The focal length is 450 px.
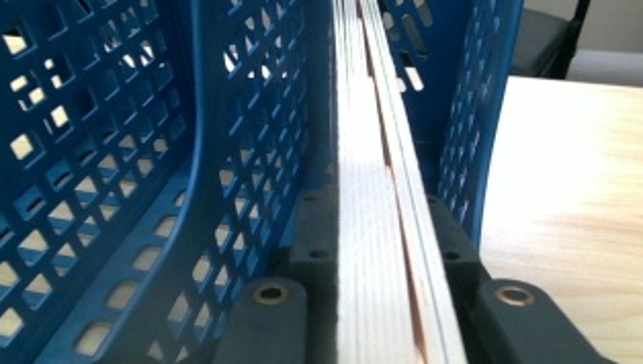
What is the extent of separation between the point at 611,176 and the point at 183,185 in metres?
0.275

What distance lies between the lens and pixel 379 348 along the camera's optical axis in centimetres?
6.1

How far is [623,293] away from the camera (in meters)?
0.216

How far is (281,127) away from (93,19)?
0.095m

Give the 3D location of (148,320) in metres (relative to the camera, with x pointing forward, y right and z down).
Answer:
(0.118, -0.046, 0.037)

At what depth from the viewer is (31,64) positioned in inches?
6.65

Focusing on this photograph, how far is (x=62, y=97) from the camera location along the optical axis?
0.611 ft

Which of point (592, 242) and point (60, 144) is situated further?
point (592, 242)

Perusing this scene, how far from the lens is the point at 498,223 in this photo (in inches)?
9.98

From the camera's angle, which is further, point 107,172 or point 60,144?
point 107,172

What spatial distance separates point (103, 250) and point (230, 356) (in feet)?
0.638

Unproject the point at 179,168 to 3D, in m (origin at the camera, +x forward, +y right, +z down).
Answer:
(0.290, -0.092, -0.008)

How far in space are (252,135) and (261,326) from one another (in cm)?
12.3

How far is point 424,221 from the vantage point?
0.079 meters

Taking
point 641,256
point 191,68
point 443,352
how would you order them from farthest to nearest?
point 191,68 > point 641,256 > point 443,352

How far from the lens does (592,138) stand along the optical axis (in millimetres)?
319

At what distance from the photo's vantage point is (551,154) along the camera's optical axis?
0.997 ft

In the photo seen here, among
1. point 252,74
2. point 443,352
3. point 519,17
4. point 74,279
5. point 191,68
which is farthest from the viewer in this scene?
point 191,68

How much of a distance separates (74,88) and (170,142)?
3.48 inches

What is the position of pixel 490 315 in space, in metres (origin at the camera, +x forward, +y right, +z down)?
(0.069, 0.027, 0.021)

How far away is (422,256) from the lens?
0.073 m
